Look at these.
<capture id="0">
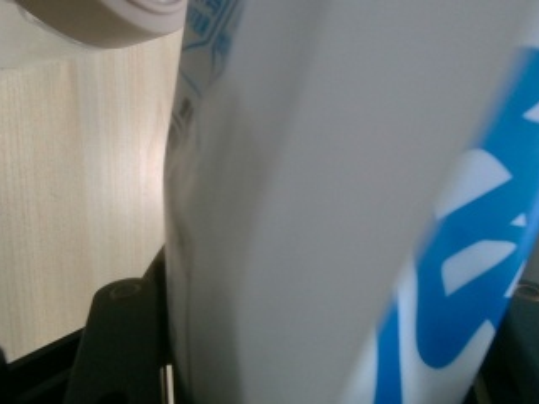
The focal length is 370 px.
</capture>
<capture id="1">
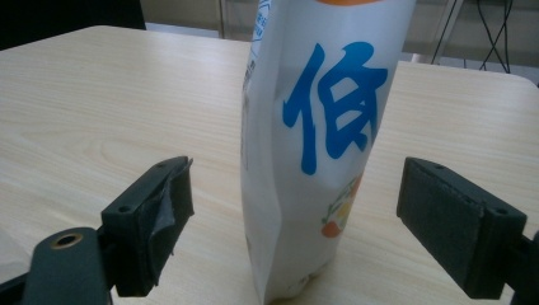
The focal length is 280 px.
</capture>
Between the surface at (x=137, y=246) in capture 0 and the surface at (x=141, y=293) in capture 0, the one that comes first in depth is the surface at (x=141, y=293) in capture 0.
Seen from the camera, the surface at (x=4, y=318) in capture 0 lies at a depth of 136 millimeters.
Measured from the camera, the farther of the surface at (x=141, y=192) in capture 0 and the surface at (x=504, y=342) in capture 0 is the surface at (x=141, y=192) in capture 0.
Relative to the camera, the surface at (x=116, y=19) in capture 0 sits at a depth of 73 millimeters.
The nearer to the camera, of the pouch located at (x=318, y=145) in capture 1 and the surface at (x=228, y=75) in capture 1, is the pouch located at (x=318, y=145) in capture 1.
